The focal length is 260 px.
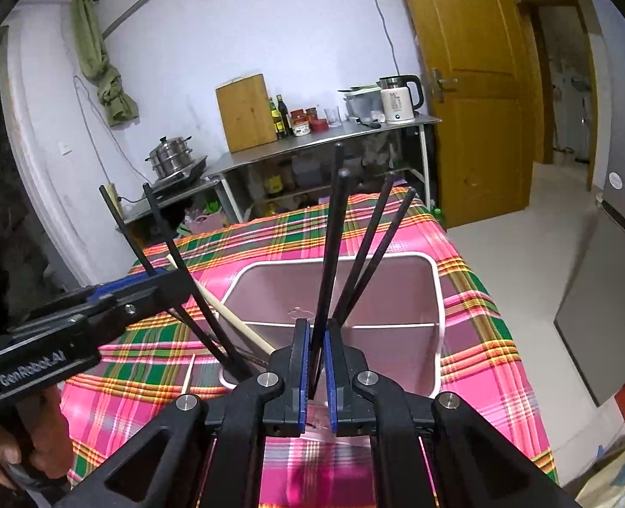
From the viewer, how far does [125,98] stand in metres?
1.176

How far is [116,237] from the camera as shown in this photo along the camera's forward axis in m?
1.213

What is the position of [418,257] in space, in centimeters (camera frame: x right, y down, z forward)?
(7.2, 0.2, 17.0)

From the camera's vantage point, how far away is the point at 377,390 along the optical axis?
0.239 ft

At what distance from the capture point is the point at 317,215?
55.6cm

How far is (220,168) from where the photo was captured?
3.941 ft

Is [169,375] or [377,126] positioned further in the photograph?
[377,126]

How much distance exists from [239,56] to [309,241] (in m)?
1.420

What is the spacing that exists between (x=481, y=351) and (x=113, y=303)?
0.968 feet

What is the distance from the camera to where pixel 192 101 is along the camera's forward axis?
131.9 cm

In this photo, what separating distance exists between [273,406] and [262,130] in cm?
156.2

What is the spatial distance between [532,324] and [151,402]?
1337 millimetres

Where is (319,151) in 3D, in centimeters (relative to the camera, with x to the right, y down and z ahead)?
(4.2, -59.9, 146.1)

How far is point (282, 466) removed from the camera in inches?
7.25

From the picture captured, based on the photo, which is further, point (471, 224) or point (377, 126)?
point (471, 224)

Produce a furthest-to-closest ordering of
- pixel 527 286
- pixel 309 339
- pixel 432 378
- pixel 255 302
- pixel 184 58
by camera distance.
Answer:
pixel 184 58
pixel 527 286
pixel 255 302
pixel 432 378
pixel 309 339

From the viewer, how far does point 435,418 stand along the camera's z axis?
60 millimetres

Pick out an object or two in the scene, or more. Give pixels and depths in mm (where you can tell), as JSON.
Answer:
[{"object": "pale stick", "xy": [188, 376], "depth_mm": 292}, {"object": "black chopstick", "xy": [331, 239]}]
